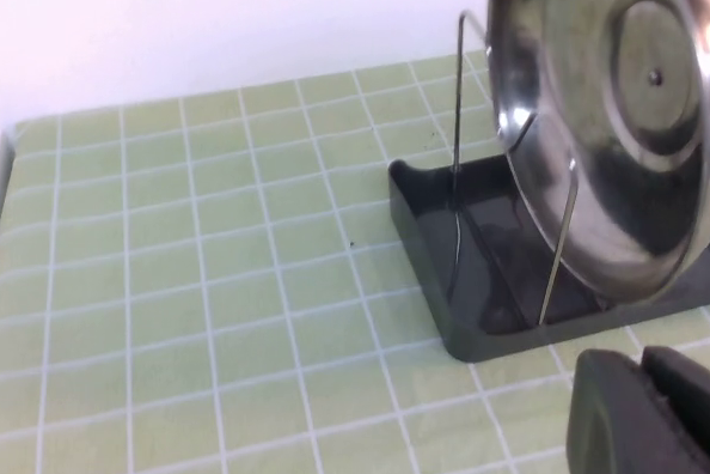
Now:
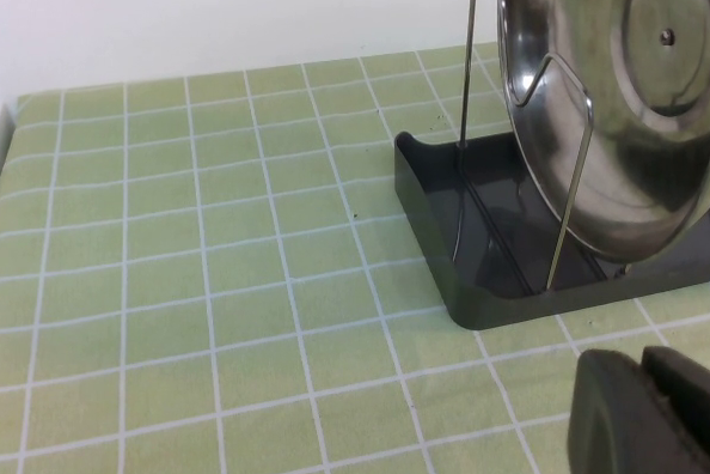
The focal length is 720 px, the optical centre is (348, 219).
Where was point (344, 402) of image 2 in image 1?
[344, 441]
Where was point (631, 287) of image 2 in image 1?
[623, 316]
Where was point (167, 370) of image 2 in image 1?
[172, 411]
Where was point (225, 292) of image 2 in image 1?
[226, 328]
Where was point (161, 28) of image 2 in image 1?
[155, 52]
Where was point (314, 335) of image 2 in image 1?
[314, 371]
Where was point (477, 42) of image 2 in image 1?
[469, 51]
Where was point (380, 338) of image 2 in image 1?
[378, 372]
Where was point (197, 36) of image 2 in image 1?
[191, 58]
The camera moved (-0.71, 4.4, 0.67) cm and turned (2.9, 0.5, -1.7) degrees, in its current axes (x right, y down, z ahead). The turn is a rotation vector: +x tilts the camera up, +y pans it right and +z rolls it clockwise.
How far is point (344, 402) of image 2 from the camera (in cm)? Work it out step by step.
In image 1: (344, 441)
Lens distortion: small
Without the rotation = (344, 441) rotated by (-2.9, -0.5, 1.7) degrees = (330, 481)
Disparity in y = 481 − 402 = 79 px
Pixels from centre = 481 − 219 = 262 px
Depth = (focal length × move down − pixels from centre × move ahead) / disparity = (720 × 4.4 − 262 × 0.67) / 79 = (3168 − 175.54) / 79 = 2992.46 / 79 = 37.9 cm
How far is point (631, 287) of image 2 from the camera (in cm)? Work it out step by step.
In image 1: (623, 316)
Lens distortion: small
Without the rotation = (623, 316) rotated by (-2.9, -0.5, 1.7) degrees = (615, 361)
Disparity in y = 361 − 287 = 74 px
Pixels from centre = 361 − 219 = 142 px
Depth = (focal length × move down − pixels from centre × move ahead) / disparity = (720 × 4.4 − 142 × 0.67) / 74 = (3168 − 95.14) / 74 = 3072.86 / 74 = 41.5 cm
